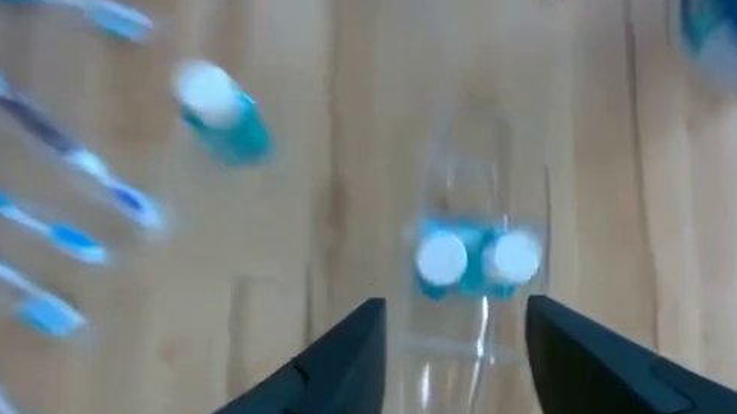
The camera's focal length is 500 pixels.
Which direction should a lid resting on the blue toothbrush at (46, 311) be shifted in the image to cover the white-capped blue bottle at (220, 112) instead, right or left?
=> right
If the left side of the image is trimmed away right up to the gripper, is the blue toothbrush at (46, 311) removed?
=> yes
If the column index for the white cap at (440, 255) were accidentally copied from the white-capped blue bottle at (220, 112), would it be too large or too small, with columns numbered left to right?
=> too small
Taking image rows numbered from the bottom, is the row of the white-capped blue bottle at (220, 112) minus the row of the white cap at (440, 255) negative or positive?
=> positive
